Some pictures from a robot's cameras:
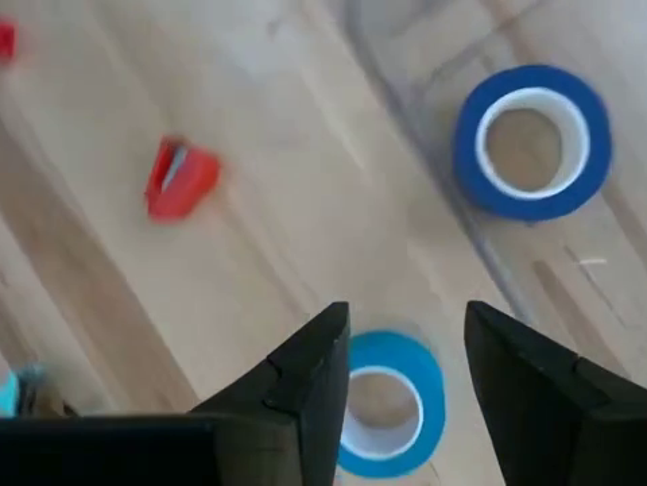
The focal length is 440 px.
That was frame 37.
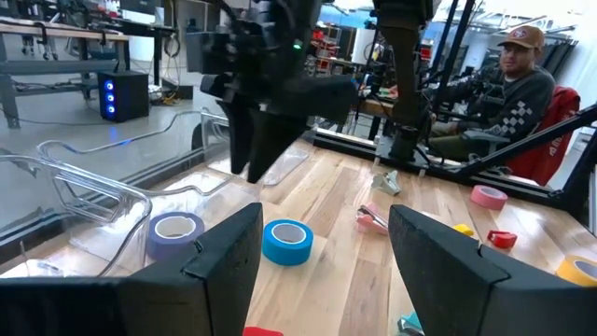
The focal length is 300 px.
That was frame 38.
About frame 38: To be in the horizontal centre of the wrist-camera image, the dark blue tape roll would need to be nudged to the right.
